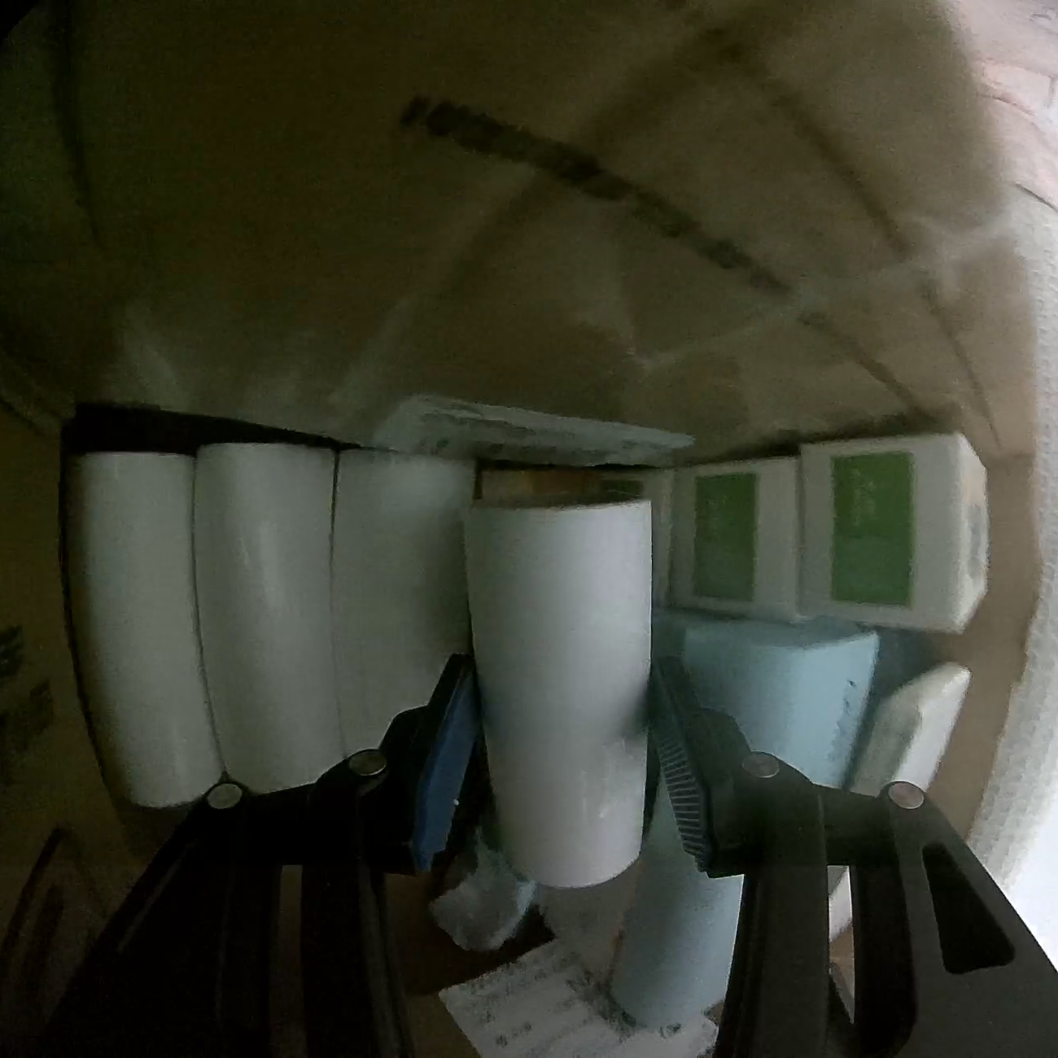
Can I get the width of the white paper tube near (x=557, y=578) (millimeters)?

36

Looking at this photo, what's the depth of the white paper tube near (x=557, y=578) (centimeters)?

9.6

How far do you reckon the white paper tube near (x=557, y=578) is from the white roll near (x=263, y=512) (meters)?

0.090

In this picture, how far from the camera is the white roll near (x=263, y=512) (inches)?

4.8

